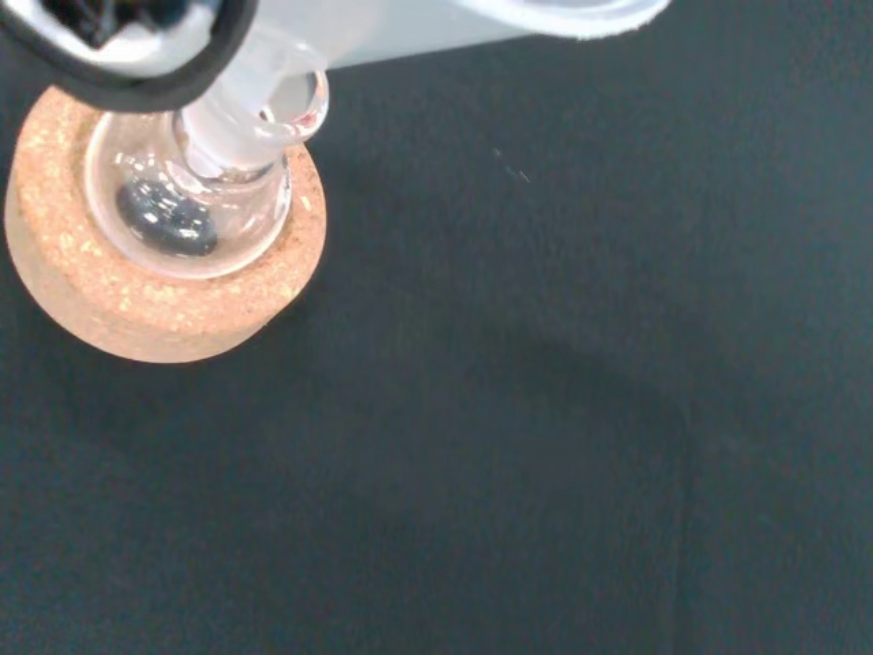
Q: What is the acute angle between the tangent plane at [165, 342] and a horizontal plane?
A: 89 degrees
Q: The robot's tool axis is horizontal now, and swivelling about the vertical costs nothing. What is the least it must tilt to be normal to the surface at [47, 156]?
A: 89 degrees
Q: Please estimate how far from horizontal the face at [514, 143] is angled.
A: 0 degrees
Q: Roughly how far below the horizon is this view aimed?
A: 54 degrees
